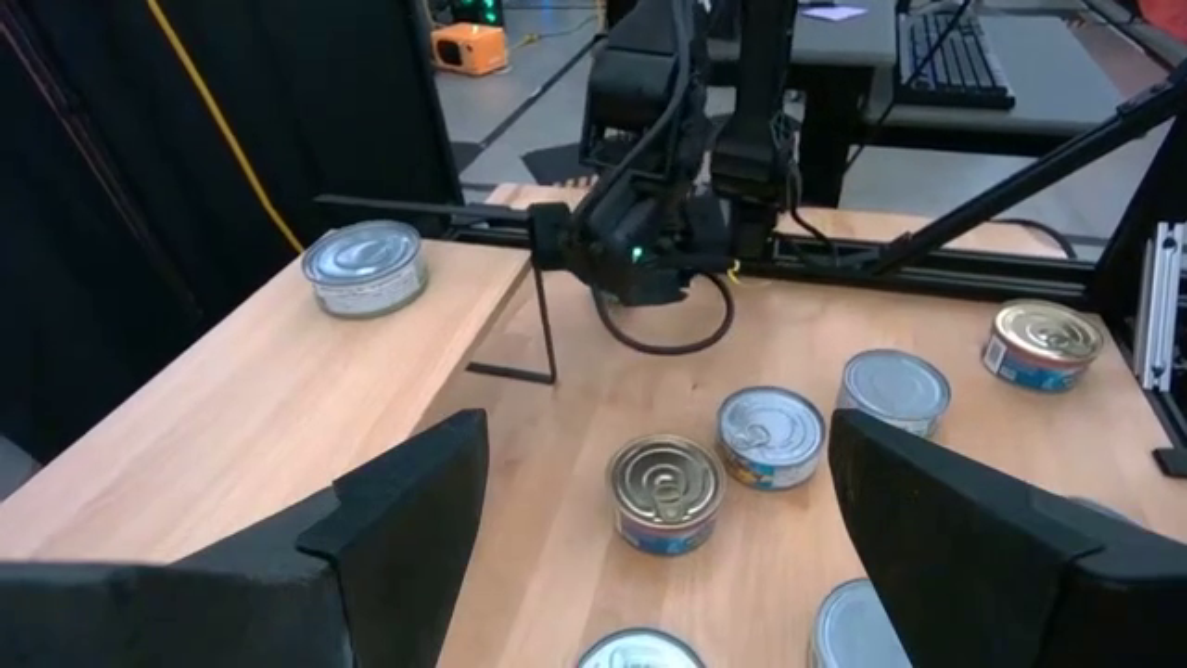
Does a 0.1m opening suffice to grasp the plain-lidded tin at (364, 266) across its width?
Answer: Yes.
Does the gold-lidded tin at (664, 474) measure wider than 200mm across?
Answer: No.
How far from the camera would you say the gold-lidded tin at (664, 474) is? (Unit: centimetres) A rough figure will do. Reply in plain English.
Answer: Measured from the camera, the gold-lidded tin at (664, 474) is 44cm away.
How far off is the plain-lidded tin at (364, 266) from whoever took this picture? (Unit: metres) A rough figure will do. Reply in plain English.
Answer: The camera is separated from the plain-lidded tin at (364, 266) by 0.41m.
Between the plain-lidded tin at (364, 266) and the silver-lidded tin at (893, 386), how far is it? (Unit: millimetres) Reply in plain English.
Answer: A string stretched from the silver-lidded tin at (893, 386) to the plain-lidded tin at (364, 266) would measure 438mm.
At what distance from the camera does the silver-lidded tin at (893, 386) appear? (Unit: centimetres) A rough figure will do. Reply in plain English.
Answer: The silver-lidded tin at (893, 386) has a depth from the camera of 52cm.
